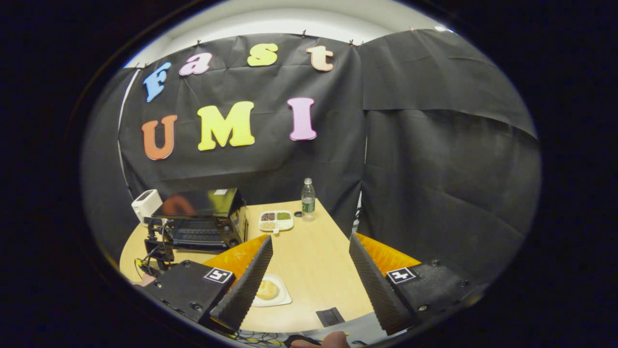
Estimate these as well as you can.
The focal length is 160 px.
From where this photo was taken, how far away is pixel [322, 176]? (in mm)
Around 1011 mm.
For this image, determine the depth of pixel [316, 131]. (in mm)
Estimated at 922 mm.
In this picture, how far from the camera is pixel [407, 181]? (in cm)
Close to 70.3 cm.
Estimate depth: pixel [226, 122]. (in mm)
The depth is 768 mm.
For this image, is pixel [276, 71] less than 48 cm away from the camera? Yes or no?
no
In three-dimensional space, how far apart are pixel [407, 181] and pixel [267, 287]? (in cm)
81.5 cm
